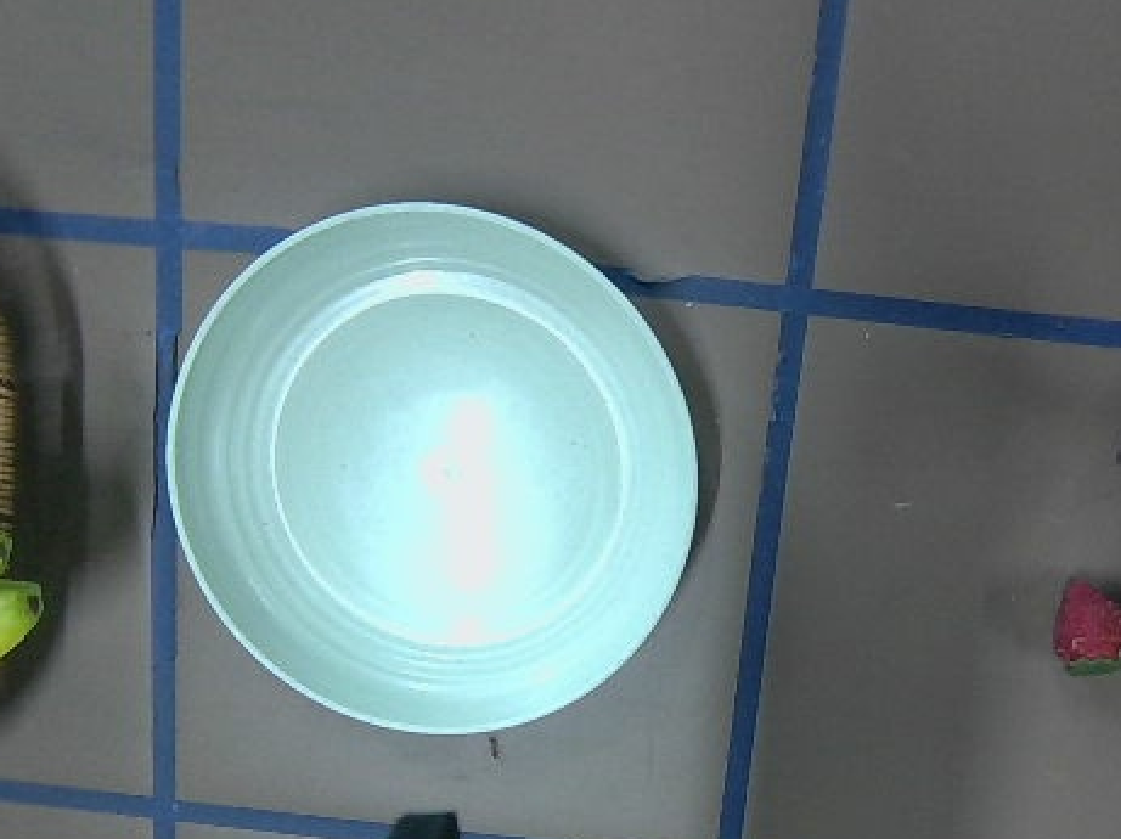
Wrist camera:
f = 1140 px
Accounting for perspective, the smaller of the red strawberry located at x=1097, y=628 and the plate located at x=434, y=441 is the red strawberry.
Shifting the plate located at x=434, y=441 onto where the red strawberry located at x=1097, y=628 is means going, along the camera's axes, 10.0 inches to the right, 2.8 inches down and 0.3 inches back.
